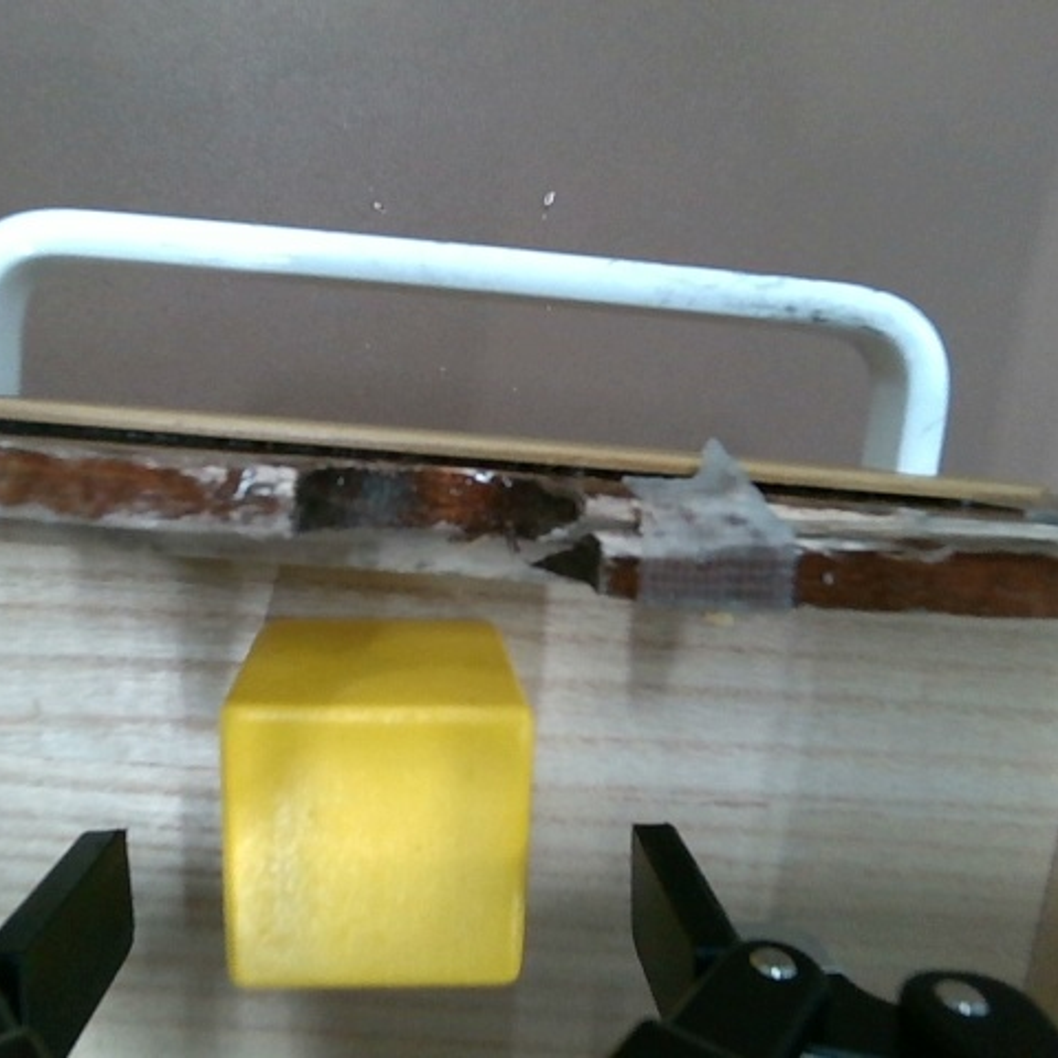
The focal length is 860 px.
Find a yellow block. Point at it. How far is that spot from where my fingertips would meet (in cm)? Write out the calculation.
Where the fingertips would meet: at (381, 843), depth: about 16.4 cm
Yellow block: at (375, 737), depth: about 13.0 cm
Ahead = object depth - fingertip depth = 13.0 - 16.4 = -3.4 cm
Right of the fingertips: about 0.1 cm
Down from the fingertips: about -2.9 cm
Total distance = sqrt(ahead^2 + right^2 + down^2) = sqrt((-3.4)^2 + 0.1^2 + (-2.9)^2) = 4.5 cm
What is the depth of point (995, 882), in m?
0.196
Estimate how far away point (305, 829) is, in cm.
13.1
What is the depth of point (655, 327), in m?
0.281
